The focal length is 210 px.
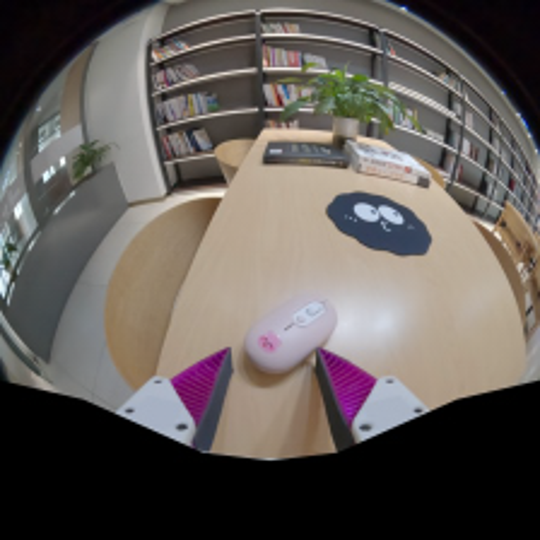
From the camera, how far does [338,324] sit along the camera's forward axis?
0.739 ft

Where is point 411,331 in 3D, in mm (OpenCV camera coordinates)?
(173, 76, 208)

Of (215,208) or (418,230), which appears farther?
(215,208)

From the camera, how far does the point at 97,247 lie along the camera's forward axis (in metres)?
1.655

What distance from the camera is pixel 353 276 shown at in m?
0.272

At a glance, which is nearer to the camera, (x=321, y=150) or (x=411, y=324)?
(x=411, y=324)

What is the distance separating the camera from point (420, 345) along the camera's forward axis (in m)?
0.194

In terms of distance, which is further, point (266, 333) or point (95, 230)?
point (95, 230)

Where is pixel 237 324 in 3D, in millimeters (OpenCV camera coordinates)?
(-37, 62, 231)

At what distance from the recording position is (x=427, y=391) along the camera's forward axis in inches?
6.01

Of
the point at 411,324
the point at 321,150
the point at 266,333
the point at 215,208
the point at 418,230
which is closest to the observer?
the point at 266,333

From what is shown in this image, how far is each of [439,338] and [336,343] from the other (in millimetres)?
151

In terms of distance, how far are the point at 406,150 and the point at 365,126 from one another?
0.624m

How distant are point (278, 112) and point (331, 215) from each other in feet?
6.423

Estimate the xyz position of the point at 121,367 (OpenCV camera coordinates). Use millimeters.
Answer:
(-204, 135, 209)

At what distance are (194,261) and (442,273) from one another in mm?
406

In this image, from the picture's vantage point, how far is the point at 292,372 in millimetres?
193

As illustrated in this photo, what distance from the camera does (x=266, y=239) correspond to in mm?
325

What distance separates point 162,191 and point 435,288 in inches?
99.09

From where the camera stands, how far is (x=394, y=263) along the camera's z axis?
0.283 meters

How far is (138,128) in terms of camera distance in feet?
4.715

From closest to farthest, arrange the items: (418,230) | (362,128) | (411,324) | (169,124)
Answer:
1. (411,324)
2. (418,230)
3. (169,124)
4. (362,128)

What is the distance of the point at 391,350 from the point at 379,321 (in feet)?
0.130
